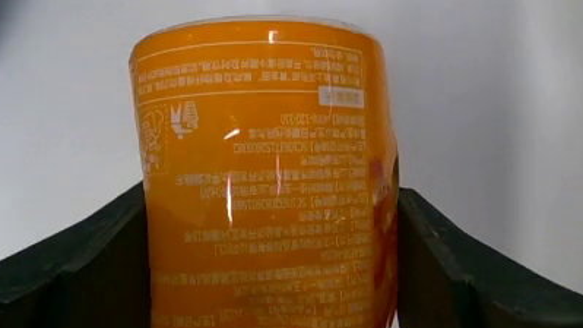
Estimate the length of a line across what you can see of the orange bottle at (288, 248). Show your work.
Real span ≈ 5.1 cm
Endpoints: (149, 260), (397, 240)
Apparent span = √((397 - 149)² + (260 - 240)²) = 249 px
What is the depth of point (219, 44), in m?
0.108
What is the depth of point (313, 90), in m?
0.109
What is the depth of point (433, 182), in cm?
25.6
